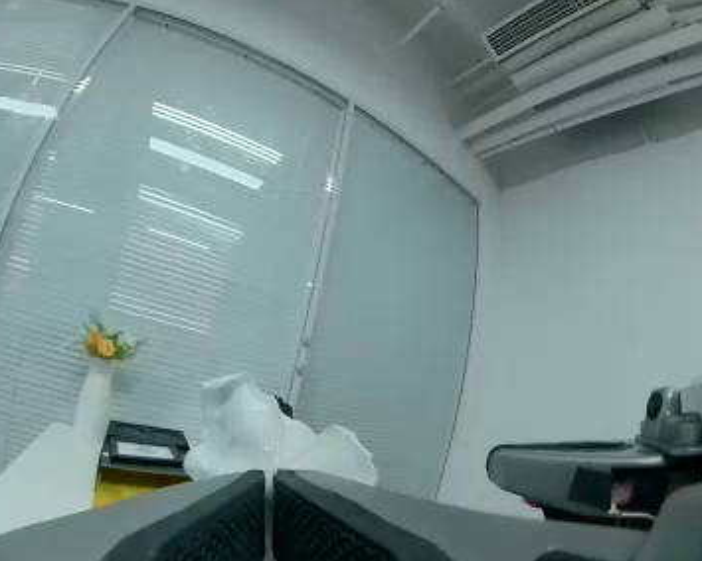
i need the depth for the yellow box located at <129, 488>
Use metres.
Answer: Approx. 0.367 metres.
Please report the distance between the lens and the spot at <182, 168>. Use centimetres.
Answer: Approx. 89.7 centimetres.
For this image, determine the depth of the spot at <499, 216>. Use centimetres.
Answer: Approx. 218.3 centimetres.
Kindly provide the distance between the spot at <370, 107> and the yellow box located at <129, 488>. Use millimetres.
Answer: Approx. 1808 millimetres.
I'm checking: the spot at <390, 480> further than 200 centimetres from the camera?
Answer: No.
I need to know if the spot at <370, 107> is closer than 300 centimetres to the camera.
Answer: Yes.
